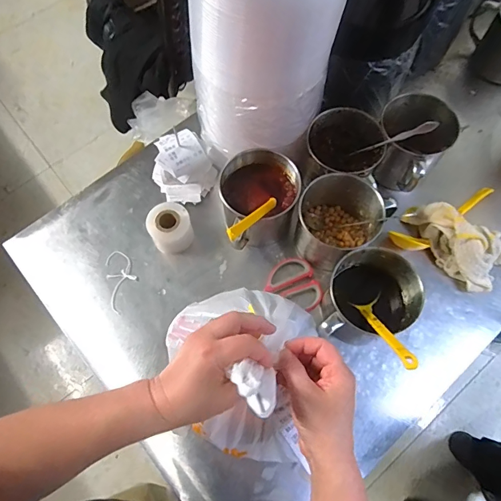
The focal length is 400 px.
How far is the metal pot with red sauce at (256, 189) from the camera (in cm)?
58.5
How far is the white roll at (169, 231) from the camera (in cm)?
60.7
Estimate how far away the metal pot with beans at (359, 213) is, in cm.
57.8
